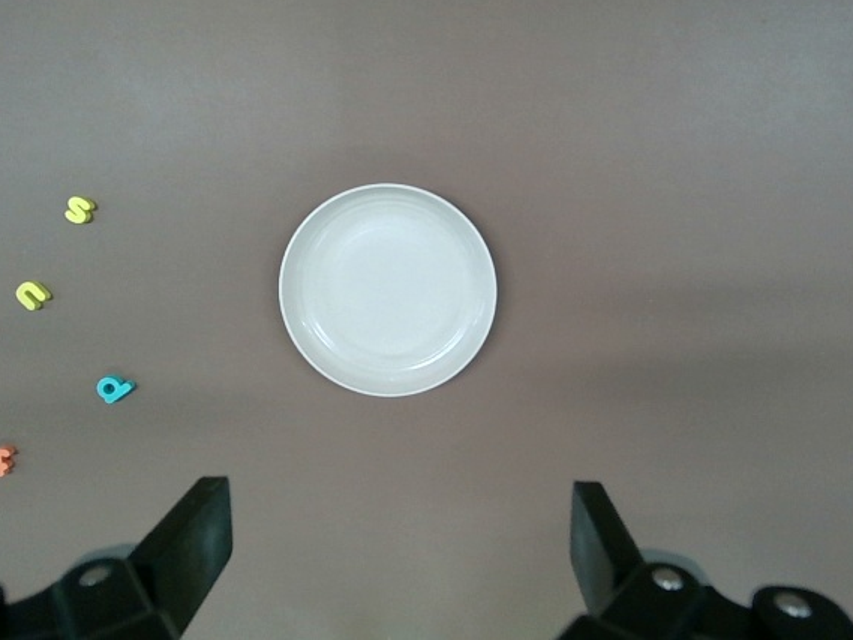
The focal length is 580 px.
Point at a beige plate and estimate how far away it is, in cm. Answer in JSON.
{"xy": [390, 290], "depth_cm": 54.8}
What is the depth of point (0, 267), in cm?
55.4
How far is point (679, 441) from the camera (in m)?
0.577
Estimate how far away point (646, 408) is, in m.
0.571
